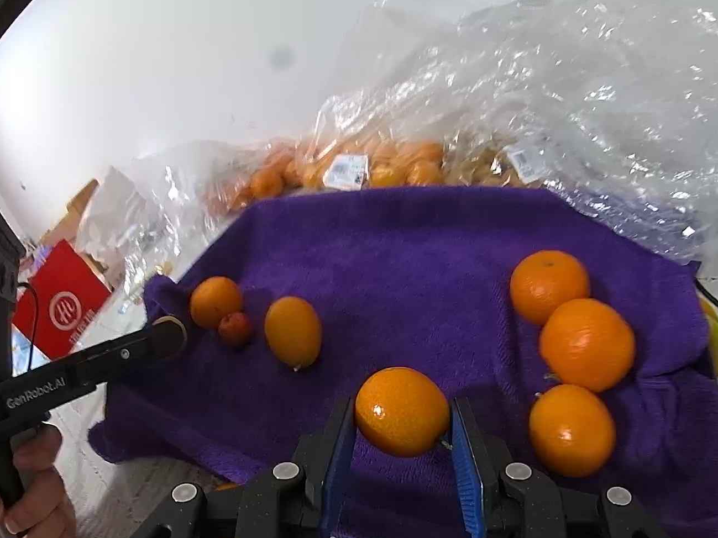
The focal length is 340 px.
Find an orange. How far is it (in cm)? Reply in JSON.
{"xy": [587, 344], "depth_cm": 11.7}
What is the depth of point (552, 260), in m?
0.155
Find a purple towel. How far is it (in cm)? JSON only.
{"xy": [402, 274], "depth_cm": 21.9}
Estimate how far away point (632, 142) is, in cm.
16.9
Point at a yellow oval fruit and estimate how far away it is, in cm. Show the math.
Location: (292, 326)
Endpoints: (268, 345), (319, 319)
Apparent size = √((319 − 268)² + (345 − 319)²) = 57 px
Actual size ≈ 3.1 cm
Distance from the camera = focal length × actual size ÷ apparent size = 340 × 3.1 ÷ 57 = 18.5 cm
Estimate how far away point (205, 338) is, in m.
0.219
